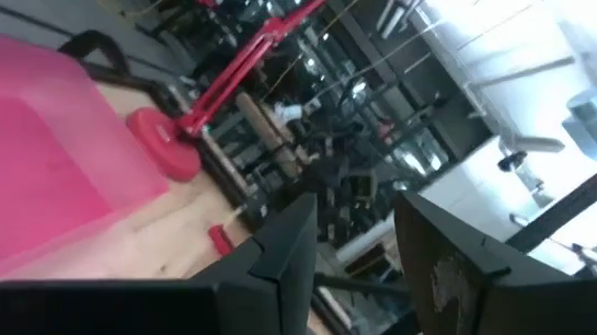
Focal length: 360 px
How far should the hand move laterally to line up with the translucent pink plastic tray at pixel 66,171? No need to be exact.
0.29 m to the left, more or less.
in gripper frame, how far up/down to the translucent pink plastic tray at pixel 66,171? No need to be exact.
Move the gripper 0.10 m down.
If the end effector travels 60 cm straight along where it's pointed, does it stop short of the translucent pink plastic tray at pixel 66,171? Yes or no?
No
